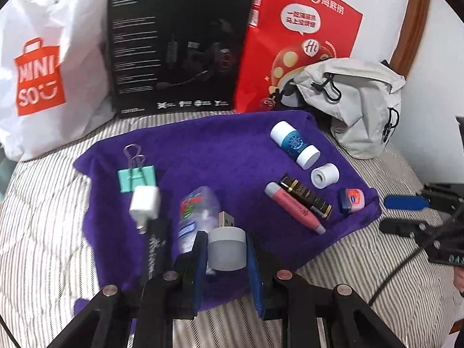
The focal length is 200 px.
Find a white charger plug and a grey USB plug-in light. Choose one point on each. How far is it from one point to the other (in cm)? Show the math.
White charger plug: at (145, 203), depth ≈ 18.0 cm
Grey USB plug-in light: at (228, 247), depth ≈ 10.7 cm
Difference across the image ≈ 8.0 cm
Depth difference = 18.0 - 10.7 = 7.3 cm
Straight-line distance = √(difference across the image² + depth difference²) = √(8.0² + 7.3²) = 10.8 cm
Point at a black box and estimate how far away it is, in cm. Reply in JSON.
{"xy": [177, 49], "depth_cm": 23.8}
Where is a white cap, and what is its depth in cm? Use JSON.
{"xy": [324, 175], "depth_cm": 24.0}
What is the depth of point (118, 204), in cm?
19.6
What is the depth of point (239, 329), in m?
0.147
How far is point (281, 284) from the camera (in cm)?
7.2
